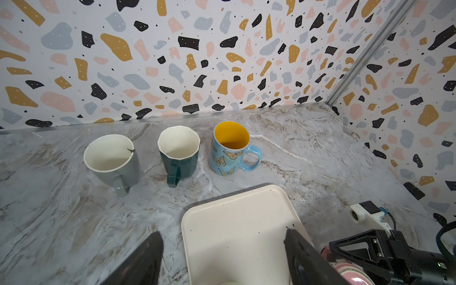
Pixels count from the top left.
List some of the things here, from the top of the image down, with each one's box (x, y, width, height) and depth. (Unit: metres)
1. blue butterfly mug: [209, 121, 53, 55], 0.413 m
2. dark green mug: [157, 126, 43, 62], 0.384 m
3. gray mug: [83, 134, 57, 63], 0.336 m
4. white tray: [181, 185, 132, 100], 0.349 m

